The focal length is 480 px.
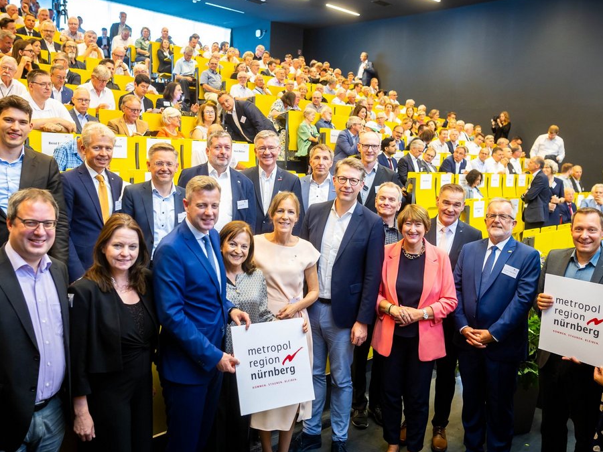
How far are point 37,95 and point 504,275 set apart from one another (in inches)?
150

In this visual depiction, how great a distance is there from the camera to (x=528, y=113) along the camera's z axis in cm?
1336

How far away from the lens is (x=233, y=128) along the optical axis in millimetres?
6511

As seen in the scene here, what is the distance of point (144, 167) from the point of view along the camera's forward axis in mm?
4738

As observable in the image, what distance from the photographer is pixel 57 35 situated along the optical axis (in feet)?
29.3

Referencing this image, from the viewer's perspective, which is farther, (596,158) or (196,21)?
(196,21)

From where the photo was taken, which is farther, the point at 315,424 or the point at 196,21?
the point at 196,21

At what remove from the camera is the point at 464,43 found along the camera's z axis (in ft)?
48.3

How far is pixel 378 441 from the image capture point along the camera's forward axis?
317 centimetres

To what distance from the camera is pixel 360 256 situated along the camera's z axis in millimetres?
2839

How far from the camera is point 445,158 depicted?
790 centimetres

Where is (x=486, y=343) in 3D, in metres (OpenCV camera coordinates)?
(1.03, 0.66, 2.73)

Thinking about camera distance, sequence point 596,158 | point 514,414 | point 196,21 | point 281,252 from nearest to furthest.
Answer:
1. point 281,252
2. point 514,414
3. point 596,158
4. point 196,21

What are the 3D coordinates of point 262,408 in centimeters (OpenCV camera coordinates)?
(-19, 92, 241)

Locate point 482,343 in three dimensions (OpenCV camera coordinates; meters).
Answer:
(1.01, 0.66, 2.72)

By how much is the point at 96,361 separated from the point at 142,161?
3.17 meters

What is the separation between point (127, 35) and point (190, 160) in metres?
7.09

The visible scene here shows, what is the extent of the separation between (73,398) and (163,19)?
18309 mm

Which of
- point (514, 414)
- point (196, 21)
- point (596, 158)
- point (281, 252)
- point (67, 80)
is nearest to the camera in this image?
point (281, 252)

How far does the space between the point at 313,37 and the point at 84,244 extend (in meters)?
17.7

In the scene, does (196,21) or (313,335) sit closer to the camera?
(313,335)

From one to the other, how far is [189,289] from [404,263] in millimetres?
1353

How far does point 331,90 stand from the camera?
1161 cm
